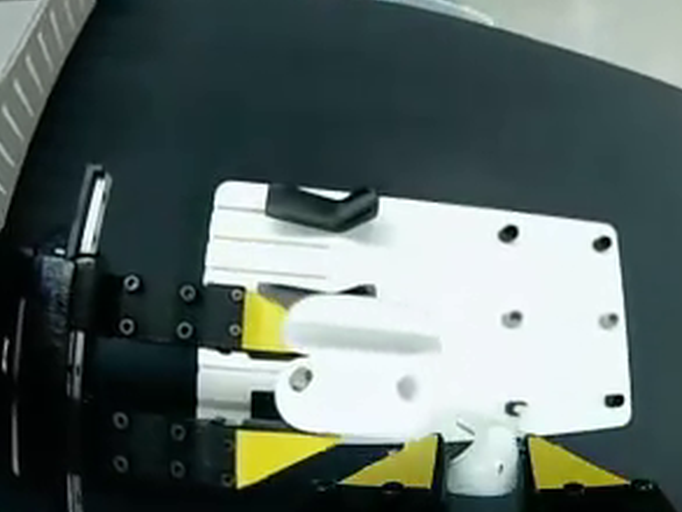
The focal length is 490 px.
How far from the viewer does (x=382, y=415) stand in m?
0.148

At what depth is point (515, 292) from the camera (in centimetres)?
32.0

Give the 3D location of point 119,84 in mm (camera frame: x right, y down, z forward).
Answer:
(-180, -127, 341)

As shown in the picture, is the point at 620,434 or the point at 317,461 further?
the point at 620,434

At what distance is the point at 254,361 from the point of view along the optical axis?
291mm

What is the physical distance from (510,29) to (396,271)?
1393mm

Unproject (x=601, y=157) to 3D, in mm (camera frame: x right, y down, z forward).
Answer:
(219, -87, 371)

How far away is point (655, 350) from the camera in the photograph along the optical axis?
326 millimetres

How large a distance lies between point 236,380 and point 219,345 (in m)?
0.145

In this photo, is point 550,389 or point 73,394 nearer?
point 73,394

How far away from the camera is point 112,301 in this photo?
0.152m

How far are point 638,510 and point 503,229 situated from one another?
0.883 ft

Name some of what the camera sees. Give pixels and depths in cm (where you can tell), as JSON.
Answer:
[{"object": "white board", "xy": [499, 280], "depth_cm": 32.1}, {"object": "small white earbud", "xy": [480, 475]}, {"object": "case", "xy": [354, 354], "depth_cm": 15.1}]

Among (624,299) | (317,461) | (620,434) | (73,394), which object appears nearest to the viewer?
(73,394)

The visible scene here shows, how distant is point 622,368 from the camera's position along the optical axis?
0.311 m

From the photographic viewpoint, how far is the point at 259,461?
0.475 feet

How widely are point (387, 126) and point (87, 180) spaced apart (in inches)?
9.52

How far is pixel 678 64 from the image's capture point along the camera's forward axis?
58.71 inches
